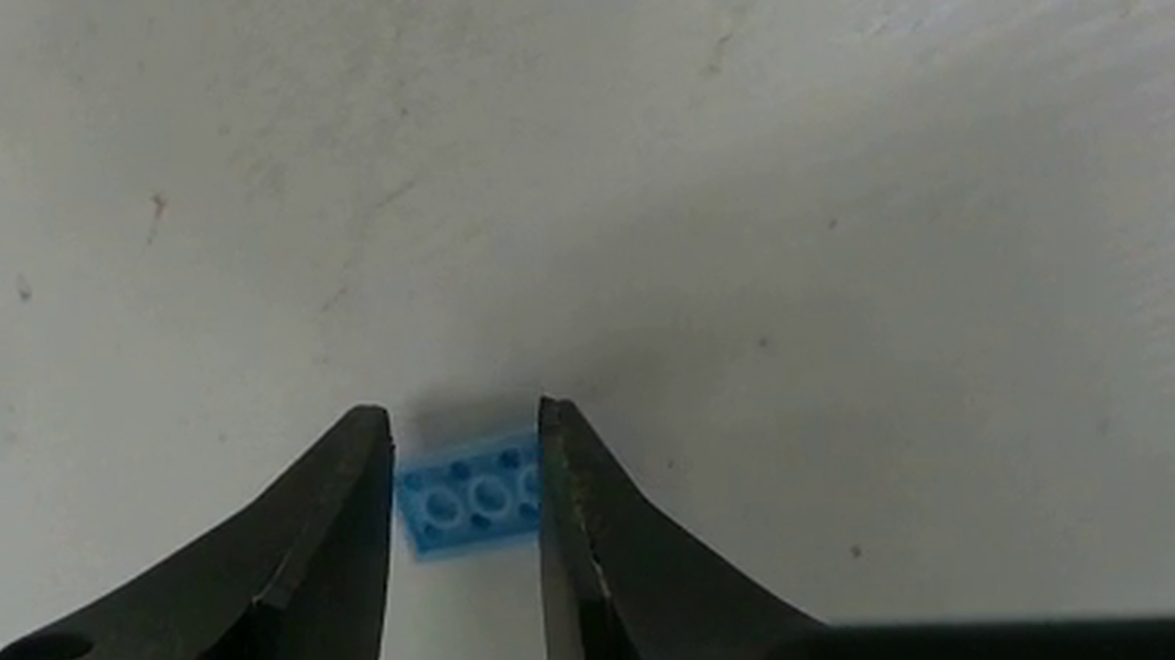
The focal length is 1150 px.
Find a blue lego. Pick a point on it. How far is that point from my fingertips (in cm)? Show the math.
Where the fingertips would meet: at (462, 427), depth ≈ 14.9 cm
Blue lego: at (475, 495), depth ≈ 16.2 cm
Ahead = object depth - fingertip depth = 16.2 - 14.9 = 1.3 cm
Right of the fingertips ≈ 0.1 cm
Down from the fingertips ≈ 1.1 cm
Total distance = √(ahead² + right² + down²) = √(1.3² + 0.1² + 1.1²) = 1.7 cm
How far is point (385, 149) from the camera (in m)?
0.156
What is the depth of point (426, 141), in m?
0.153
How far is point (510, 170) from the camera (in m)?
0.150
